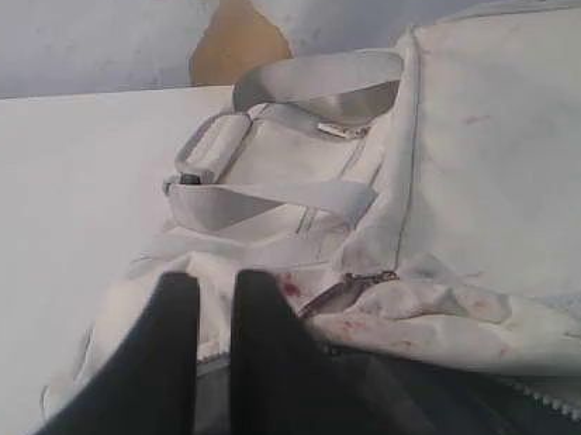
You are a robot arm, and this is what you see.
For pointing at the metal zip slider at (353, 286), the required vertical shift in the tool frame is down.
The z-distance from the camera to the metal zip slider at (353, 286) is 301 millimetres.
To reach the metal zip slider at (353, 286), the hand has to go right.
